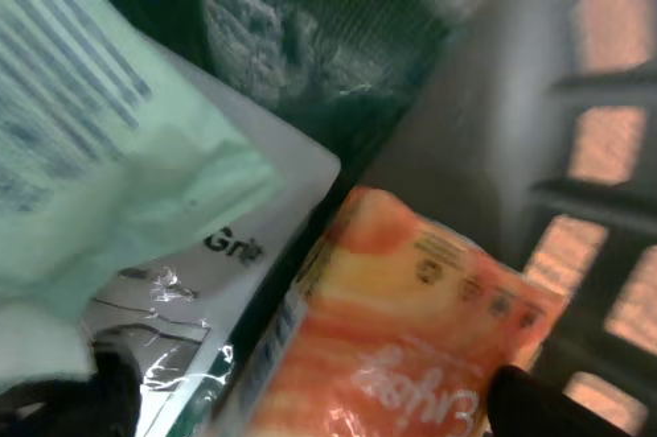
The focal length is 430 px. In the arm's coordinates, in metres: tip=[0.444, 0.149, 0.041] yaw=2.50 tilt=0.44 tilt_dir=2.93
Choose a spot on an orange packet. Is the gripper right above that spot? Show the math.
Orange packet: at (415, 357)
Where the gripper would land: (306, 389)
Offset right in the picture ~ 0.017 m
Offset up in the picture ~ 0.013 m
Picture right, in the arm's axes = (cos(yaw), sin(yaw)) = (cos(2.50), sin(2.50)) = (-0.801, 0.598)
Picture up, in the arm's axes = (-sin(yaw), cos(yaw)) = (-0.598, -0.801)
Move = offset right * picture right + offset up * picture up = 0.017 * (-0.801, 0.598) + 0.013 * (-0.598, -0.801) = (-0.021, 0.000) m
Goal = tip + move = (0.444, 0.149) + (-0.021, 0.000) = (0.423, 0.149) m
Distance to move = sqrt((-0.021)**2 + 0.000**2) = 0.021 m
Lined up (within 0.02 m)? 0.021 >= 0.02, so no
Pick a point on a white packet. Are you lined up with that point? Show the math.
White packet: at (216, 264)
Where the gripper would land: (306, 389)
Offset right in the picture ~ -0.017 m
Offset up in the picture ~ 0.030 m
Picture right, in the arm's axes = (cos(yaw), sin(yaw)) = (cos(2.50), sin(2.50)) = (-0.801, 0.598)
Picture up, in the arm's axes = (-sin(yaw), cos(yaw)) = (-0.598, -0.801)
Move = offset right * picture right + offset up * picture up = -0.017 * (-0.801, 0.598) + 0.030 * (-0.598, -0.801) = (-0.004, -0.034) m
Goal = tip + move = (0.444, 0.149) + (-0.004, -0.034) = (0.440, 0.115) m
Distance to move = sqrt((-0.004)**2 + (-0.034)**2) = 0.034 m
Lined up (within 0.02 m)? 0.034 >= 0.02, so no
